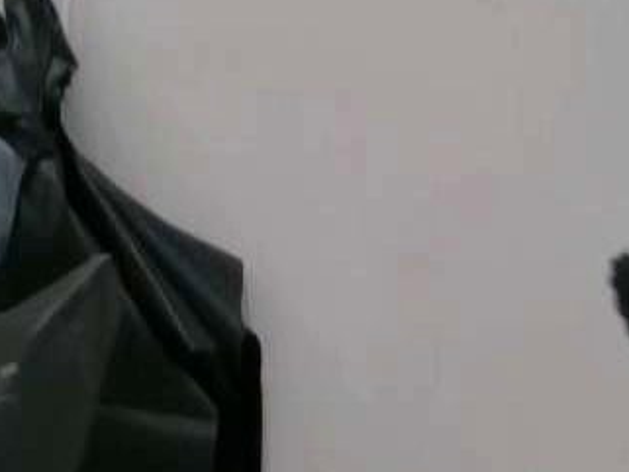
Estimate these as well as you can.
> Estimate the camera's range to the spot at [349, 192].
38.2cm
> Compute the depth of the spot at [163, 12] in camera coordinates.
37.8cm
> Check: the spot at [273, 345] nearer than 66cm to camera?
yes
